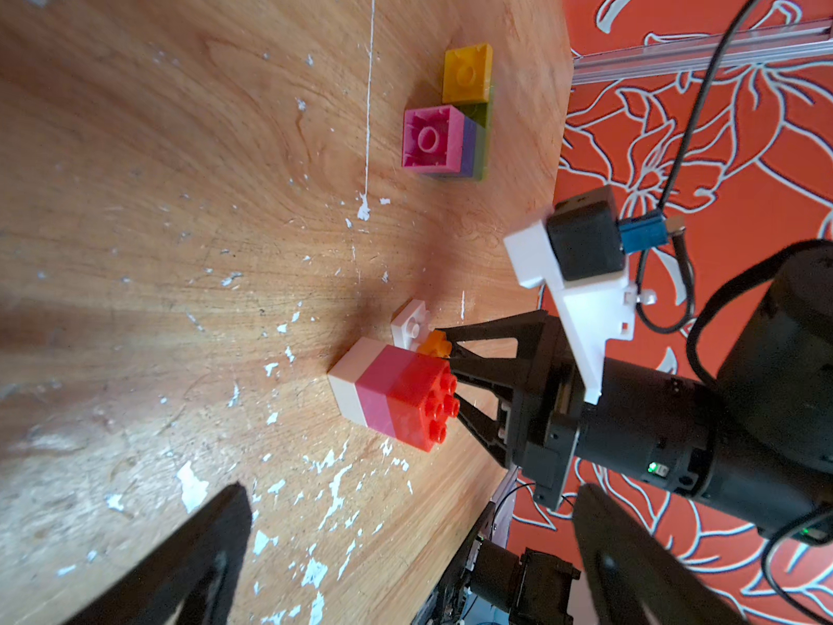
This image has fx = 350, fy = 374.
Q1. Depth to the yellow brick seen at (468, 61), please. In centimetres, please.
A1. The camera is 23.7 centimetres from the yellow brick seen at (468, 61).

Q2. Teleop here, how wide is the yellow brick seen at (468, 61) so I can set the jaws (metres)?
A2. roughly 0.033 metres

